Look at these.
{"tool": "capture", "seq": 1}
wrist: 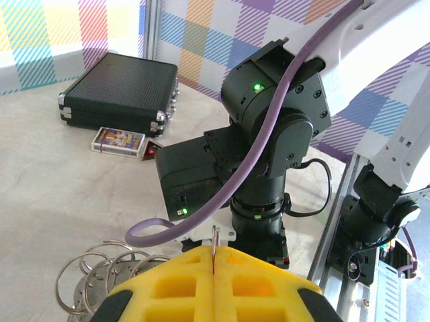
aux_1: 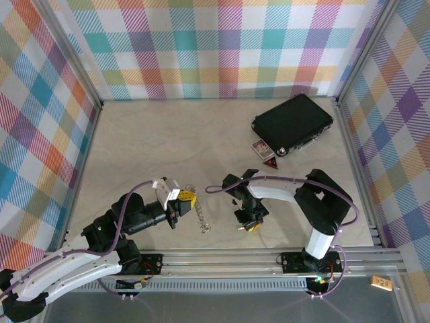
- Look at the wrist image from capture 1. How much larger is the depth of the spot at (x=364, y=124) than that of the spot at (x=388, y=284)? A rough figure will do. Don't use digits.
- twenty-seven centimetres
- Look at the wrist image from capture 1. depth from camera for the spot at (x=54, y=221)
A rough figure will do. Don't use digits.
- thirty-seven centimetres
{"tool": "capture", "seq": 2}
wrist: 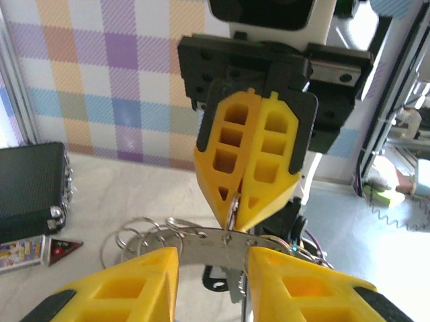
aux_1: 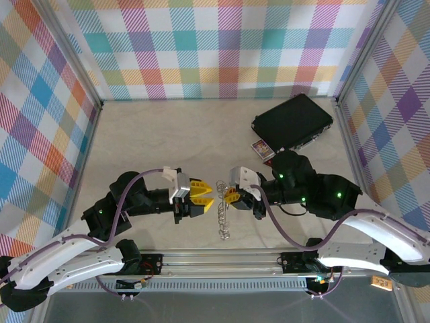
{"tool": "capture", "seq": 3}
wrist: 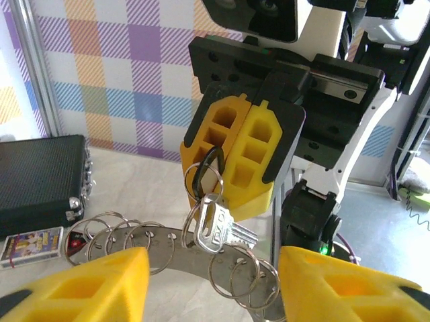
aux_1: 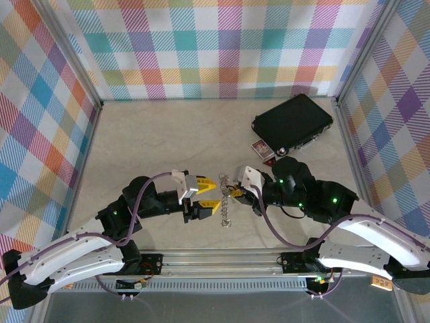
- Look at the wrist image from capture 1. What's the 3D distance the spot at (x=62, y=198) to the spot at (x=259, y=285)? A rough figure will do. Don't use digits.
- forty-one centimetres
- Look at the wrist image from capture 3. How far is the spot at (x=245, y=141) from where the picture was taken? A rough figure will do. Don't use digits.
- thirteen centimetres
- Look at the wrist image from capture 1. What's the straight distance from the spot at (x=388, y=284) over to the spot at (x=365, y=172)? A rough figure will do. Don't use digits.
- eighteen centimetres
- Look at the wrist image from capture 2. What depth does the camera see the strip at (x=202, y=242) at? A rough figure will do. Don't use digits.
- twelve centimetres
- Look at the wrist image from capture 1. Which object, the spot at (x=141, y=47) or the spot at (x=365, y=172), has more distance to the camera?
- the spot at (x=141, y=47)
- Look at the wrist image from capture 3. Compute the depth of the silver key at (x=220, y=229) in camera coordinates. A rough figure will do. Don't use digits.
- twelve centimetres
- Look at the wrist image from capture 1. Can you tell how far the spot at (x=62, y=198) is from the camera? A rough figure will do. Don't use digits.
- forty centimetres
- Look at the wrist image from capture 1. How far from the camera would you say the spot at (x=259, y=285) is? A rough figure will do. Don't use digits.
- seven centimetres
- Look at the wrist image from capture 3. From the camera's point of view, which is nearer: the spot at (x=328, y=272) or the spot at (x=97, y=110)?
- the spot at (x=328, y=272)
